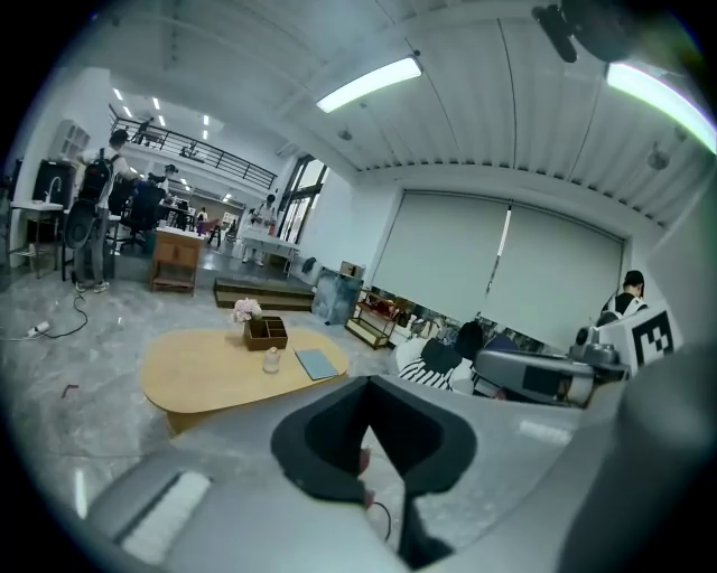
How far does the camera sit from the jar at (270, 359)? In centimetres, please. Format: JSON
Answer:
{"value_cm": 61.3}
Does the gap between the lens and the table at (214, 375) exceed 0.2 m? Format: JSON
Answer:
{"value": true}
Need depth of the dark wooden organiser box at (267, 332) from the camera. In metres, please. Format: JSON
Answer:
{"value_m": 0.765}
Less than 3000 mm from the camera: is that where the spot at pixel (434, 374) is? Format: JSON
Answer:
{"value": true}
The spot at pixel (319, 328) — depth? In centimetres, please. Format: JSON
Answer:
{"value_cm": 219.9}
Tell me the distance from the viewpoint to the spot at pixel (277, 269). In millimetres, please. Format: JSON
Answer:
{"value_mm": 3452}
